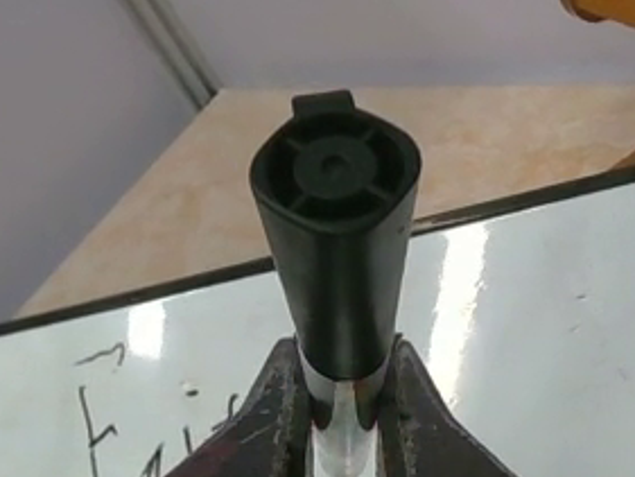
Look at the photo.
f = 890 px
Given point (222, 1) and point (351, 306), the farther one from the lens is point (222, 1).
Looking through the camera, point (276, 417) is about 109 mm away.
Seen from the camera, point (536, 430) lies at a depth of 277 mm.
